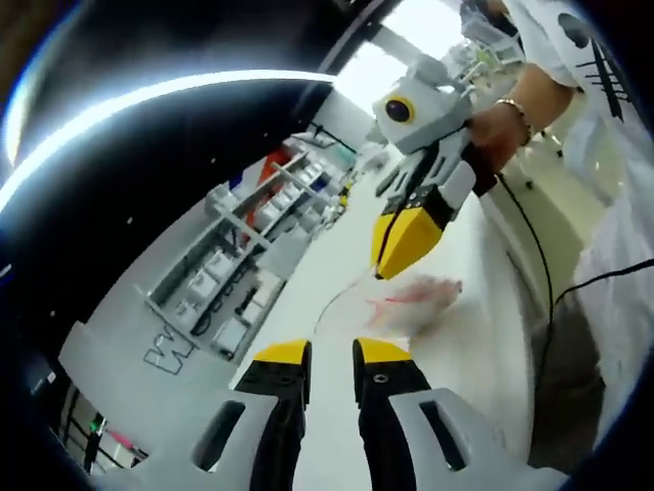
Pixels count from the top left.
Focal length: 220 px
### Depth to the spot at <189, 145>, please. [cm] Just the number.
224.3

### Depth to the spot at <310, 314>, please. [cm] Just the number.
52.4

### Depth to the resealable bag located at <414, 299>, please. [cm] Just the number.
14.7

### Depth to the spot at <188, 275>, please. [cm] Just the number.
249.7

